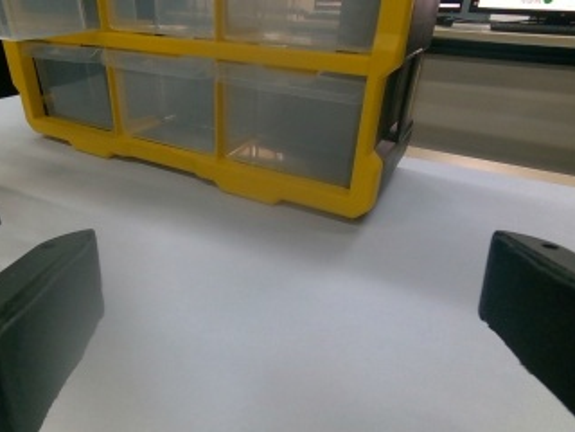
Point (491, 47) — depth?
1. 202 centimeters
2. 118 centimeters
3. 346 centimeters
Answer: 2.
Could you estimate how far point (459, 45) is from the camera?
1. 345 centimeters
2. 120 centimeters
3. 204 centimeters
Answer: 2.
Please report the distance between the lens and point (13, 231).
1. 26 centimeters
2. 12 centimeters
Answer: 1.
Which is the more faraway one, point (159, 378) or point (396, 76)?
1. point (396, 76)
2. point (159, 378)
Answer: 1.
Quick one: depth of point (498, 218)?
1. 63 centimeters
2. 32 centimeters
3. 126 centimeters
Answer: 2.
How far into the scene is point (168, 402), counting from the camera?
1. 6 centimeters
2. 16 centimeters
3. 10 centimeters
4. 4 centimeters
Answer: 2.
